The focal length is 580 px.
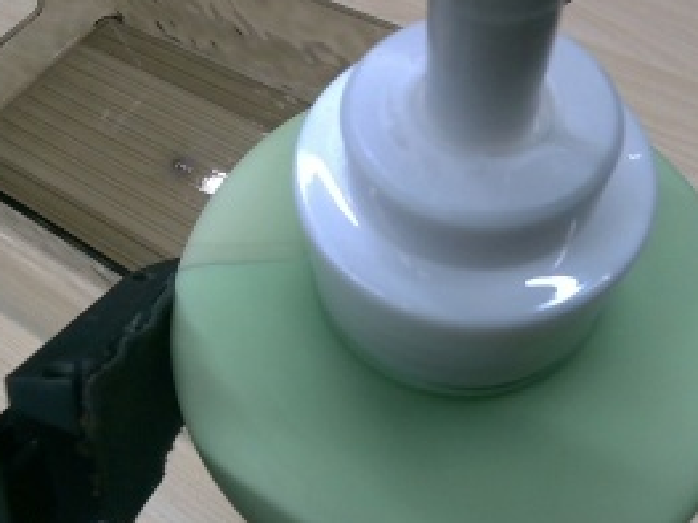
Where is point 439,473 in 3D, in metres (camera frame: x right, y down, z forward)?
(0.011, 0.025, 0.066)

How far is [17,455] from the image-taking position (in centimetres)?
6.6

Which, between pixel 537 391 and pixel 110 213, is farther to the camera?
pixel 110 213

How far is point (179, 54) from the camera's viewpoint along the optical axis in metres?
0.37

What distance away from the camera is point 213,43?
35.0cm

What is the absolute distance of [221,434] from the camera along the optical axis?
0.239 feet

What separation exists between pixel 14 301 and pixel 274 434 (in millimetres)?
276

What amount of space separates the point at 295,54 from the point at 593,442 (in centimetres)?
28.6

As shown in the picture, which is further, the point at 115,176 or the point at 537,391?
the point at 115,176

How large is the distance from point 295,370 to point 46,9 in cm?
37.6

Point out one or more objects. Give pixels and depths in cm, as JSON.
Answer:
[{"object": "bottle", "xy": [457, 463], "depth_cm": 6.6}]

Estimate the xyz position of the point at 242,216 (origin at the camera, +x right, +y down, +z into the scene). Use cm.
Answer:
(-1.5, -0.6, 8.4)

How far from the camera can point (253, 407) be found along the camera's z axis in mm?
73

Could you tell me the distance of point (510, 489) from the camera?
0.07 m

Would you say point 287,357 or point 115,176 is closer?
point 287,357

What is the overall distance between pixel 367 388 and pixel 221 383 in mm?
19

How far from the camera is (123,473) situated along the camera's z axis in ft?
0.24

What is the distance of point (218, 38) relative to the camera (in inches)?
13.55
